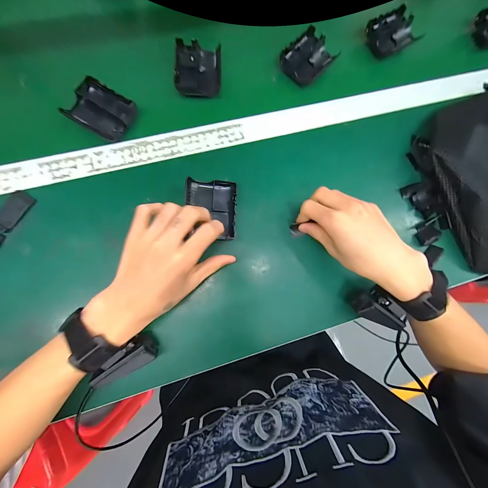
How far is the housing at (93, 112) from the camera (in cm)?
31.7
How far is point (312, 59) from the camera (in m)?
0.353
